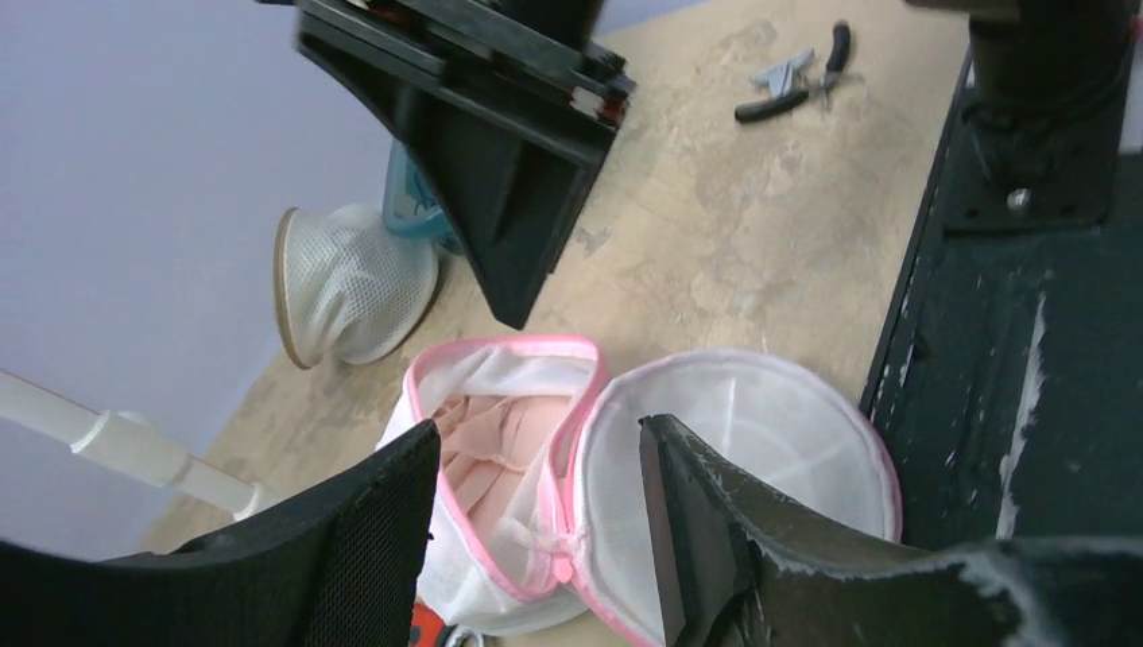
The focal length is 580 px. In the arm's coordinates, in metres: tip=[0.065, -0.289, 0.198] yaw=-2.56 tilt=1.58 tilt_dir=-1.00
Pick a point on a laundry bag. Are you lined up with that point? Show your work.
Laundry bag: pixel (506, 390)
Going straight down, the gripper lands at: (776, 618)
Error right in the image ~ -0.116 m
Error up in the image ~ 0.133 m
Image right, in the arm's axes = (cos(yaw), sin(yaw)) = (cos(-2.56), sin(-2.56)) = (-0.836, -0.549)
Image up, in the arm's axes = (-sin(yaw), cos(yaw)) = (0.549, -0.836)
Move = error right * image right + error up * image up = -0.116 * (-0.836, -0.549) + 0.133 * (0.549, -0.836) = (0.170, -0.048) m
Target = tip + move = (0.065, -0.289) + (0.170, -0.048) = (0.235, -0.337) m
Length of the move = sqrt(0.170**2 + (-0.048)**2) = 0.177 m
Lined up (within 0.02 m)? 0.177 >= 0.02, so no
